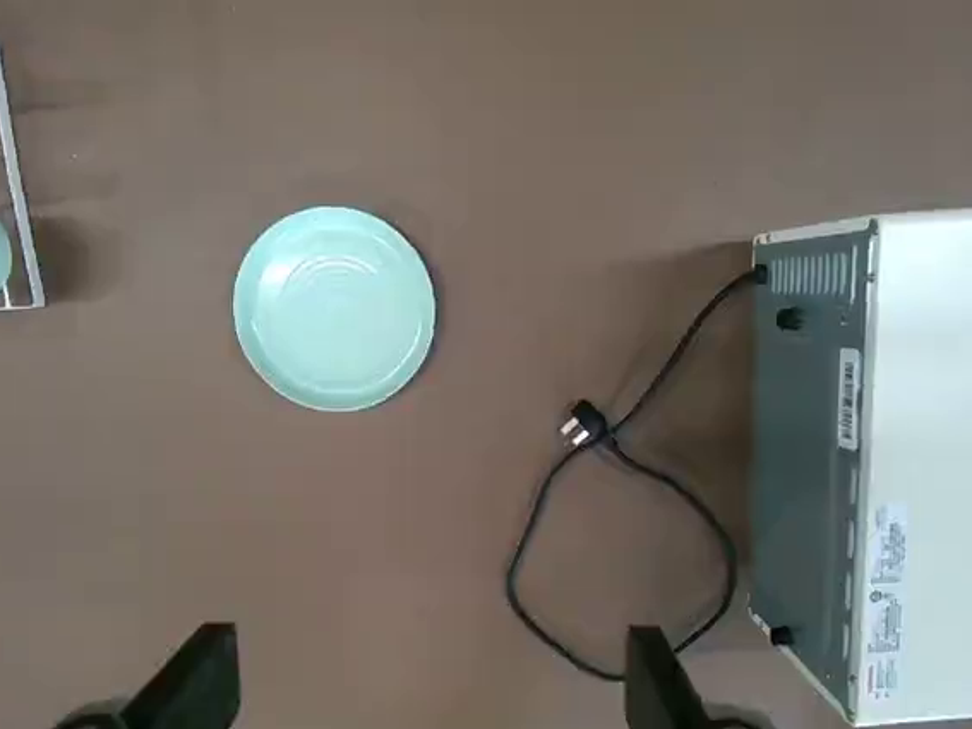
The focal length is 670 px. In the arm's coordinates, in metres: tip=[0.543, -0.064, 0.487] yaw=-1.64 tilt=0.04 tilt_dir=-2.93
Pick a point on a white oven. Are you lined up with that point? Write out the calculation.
White oven: pixel (947, 462)
Where the gripper would land: (464, 388)
Gap right in the image ≈ 0.324 m
Gap up in the image ≈ -0.028 m
Image right, in the arm's axes = (cos(yaw), sin(yaw)) = (cos(-1.64), sin(-1.64)) = (-0.069, -0.998)
Image up, in the arm's axes = (-sin(yaw), cos(yaw)) = (0.998, -0.069)
Move = gap right × image right + gap up × image up = 0.324 × (-0.069, -0.998) + (-0.028) × (0.998, -0.069) = (-0.050, -0.321) m
Goal = tip + move = (0.543, -0.064) + (-0.050, -0.321) = (0.493, -0.385) m
Distance to move = √((-0.050)² + (-0.321)²) = 0.325 m
Lined up (within 0.02 m)? 0.325 ≥ 0.02, so no
